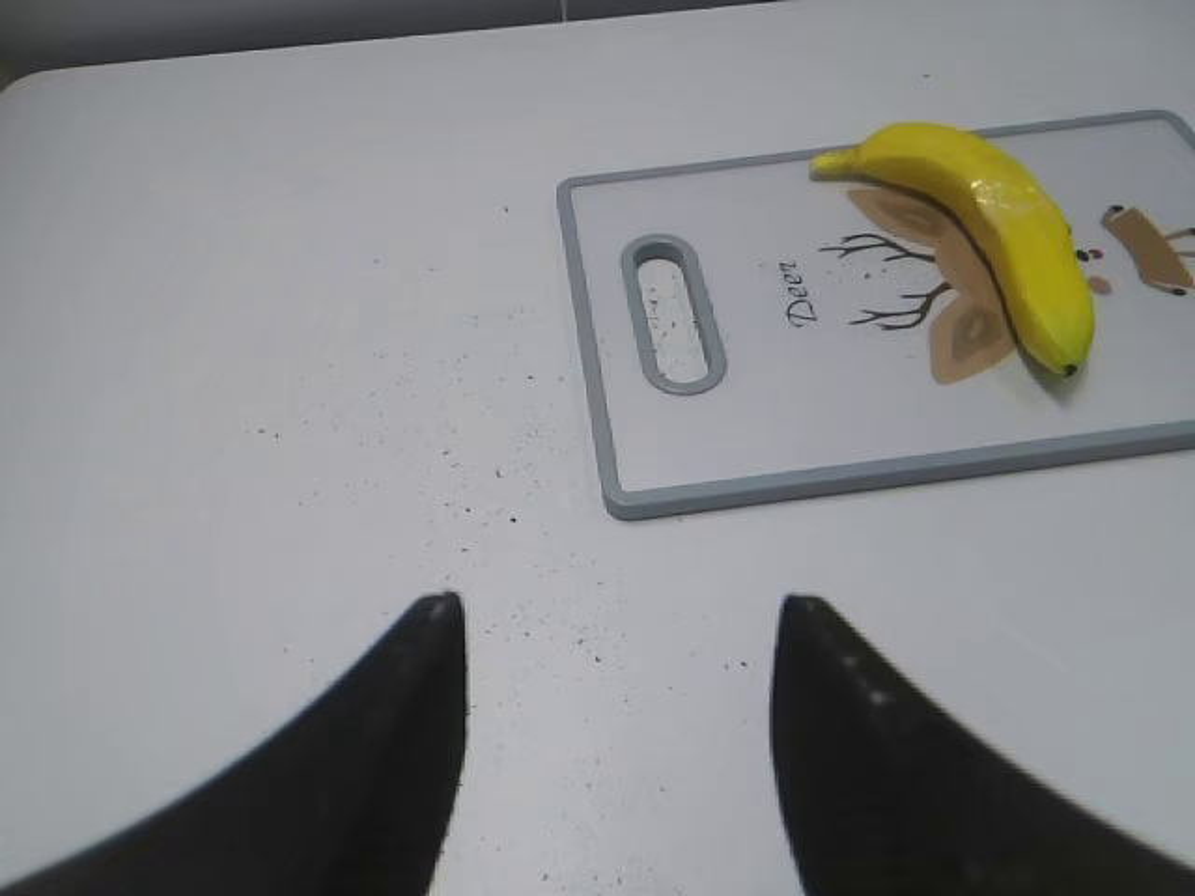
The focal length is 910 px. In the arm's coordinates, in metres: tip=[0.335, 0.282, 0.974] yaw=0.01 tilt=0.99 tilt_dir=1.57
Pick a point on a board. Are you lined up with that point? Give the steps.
Board: pixel (803, 447)
Where the gripper would land, going straight down: below the image
Gap right in the image ≈ 0.088 m
Gap up in the image ≈ 0.185 m
Image right, in the arm's axes = (cos(yaw), sin(yaw)) = (cos(0.01), sin(0.01)) = (1.000, 0.010)
Image up, in the arm's axes = (-sin(yaw), cos(yaw)) = (-0.010, 1.000)
Move = gap right * image right + gap up * image up = 0.088 * (1.000, 0.010) + 0.185 * (-0.010, 1.000) = (0.086, 0.186) m
Goal = tip + move = (0.335, 0.282) + (0.086, 0.186) = (0.421, 0.468) m
Length of the move = sqrt(0.086^2 + 0.186^2) = 0.205 m
Lined up (within 0.02 m)? 0.205 >= 0.02, so no
